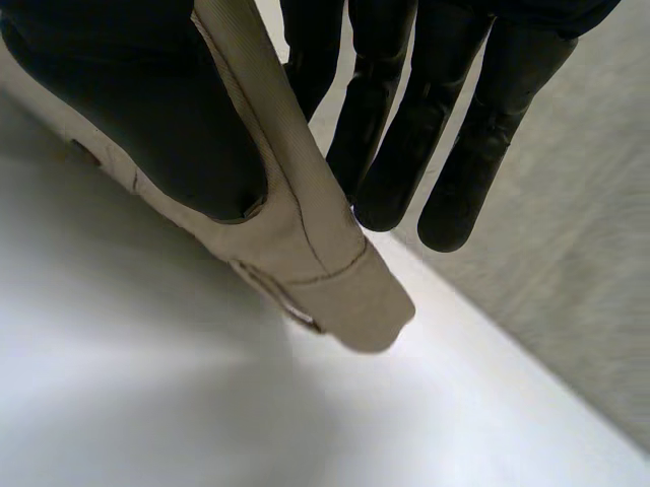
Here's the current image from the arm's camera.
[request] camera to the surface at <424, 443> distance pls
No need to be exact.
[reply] 21cm
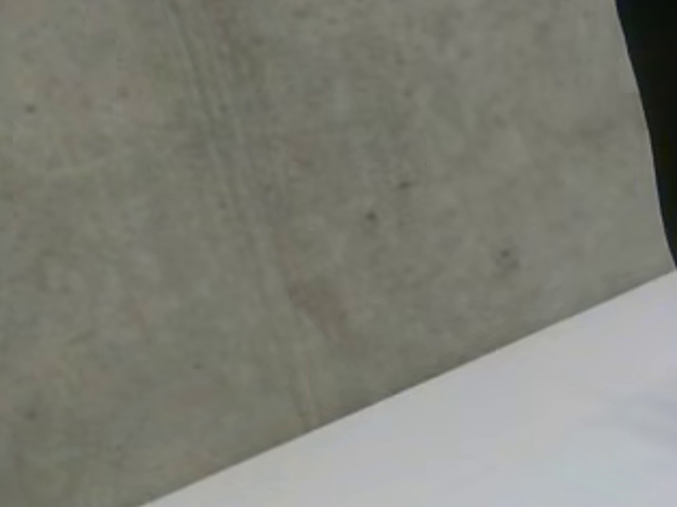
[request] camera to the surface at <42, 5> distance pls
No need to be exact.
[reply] 60cm
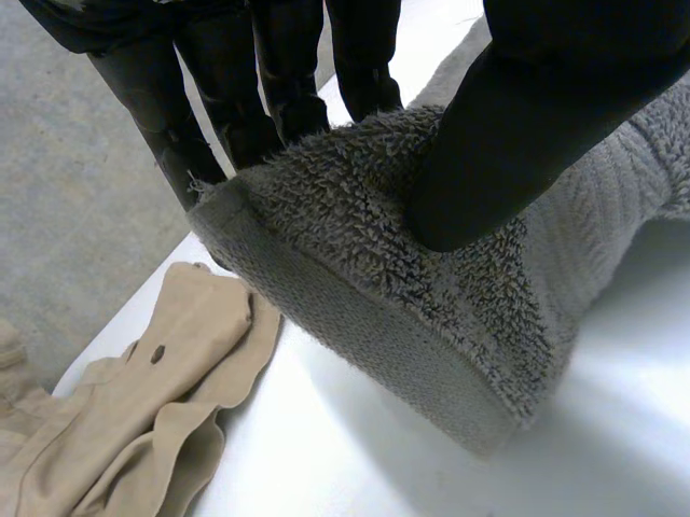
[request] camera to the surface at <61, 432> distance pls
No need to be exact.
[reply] 35cm
